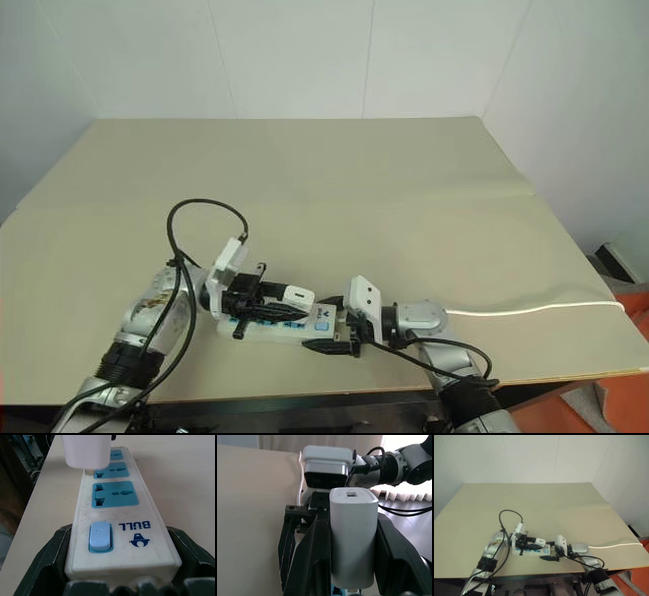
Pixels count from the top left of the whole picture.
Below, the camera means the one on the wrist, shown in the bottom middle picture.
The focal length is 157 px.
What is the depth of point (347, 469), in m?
0.140
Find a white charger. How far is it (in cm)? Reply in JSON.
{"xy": [352, 538], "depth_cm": 7.0}
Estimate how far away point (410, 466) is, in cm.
28.2
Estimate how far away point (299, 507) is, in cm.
18.4
